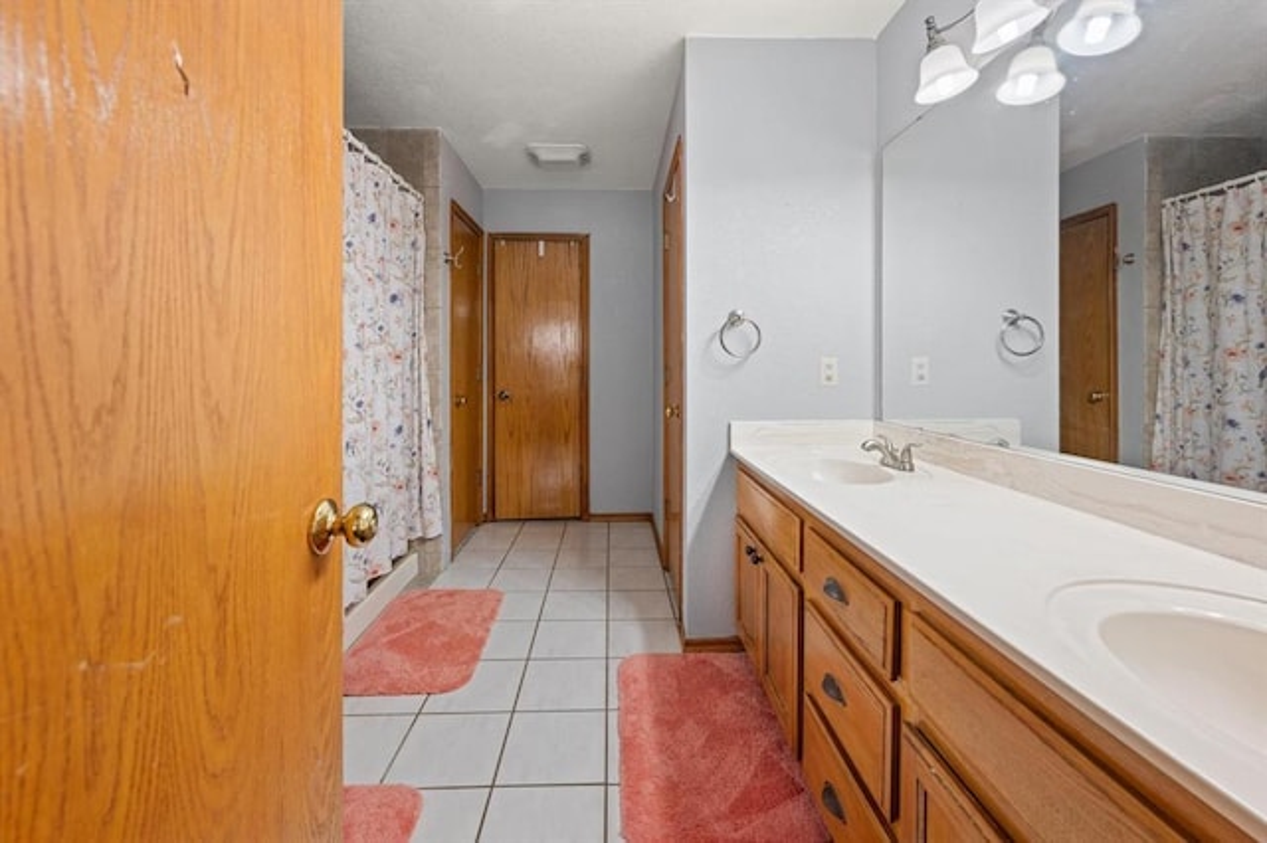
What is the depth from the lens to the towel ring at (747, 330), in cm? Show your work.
Opposite edges: (721, 324), (758, 350)
Real span across the view ≈ 17.5 cm
Span in pixels = sqrt((758 - 721)^2 + (350 - 324)^2) = 45 px
Focal length ≈ 550 px
Depth = focal length * real span / span in pixels = 550 * 17.5 / 45 = 213.9 cm
